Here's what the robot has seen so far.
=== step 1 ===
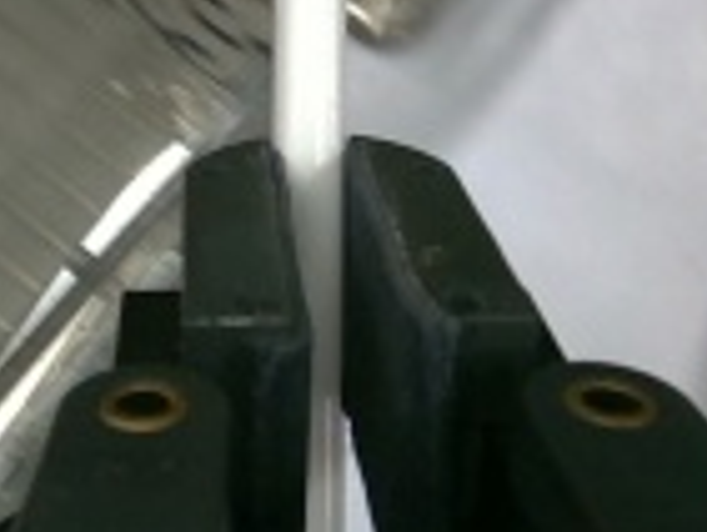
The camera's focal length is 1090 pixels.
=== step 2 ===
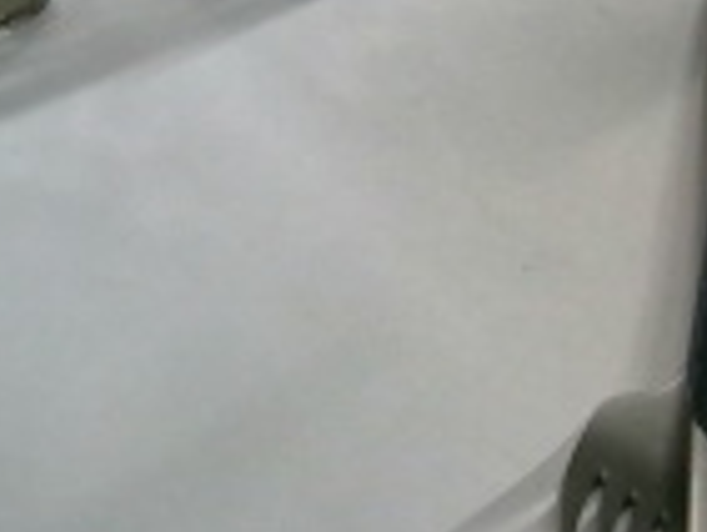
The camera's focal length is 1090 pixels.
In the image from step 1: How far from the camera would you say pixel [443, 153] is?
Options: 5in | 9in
9in
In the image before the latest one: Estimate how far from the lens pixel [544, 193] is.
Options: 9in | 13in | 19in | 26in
9in
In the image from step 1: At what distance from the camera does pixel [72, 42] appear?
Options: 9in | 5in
9in
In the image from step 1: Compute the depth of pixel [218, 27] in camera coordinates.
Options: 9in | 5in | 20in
9in
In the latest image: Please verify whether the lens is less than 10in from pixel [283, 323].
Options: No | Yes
Yes
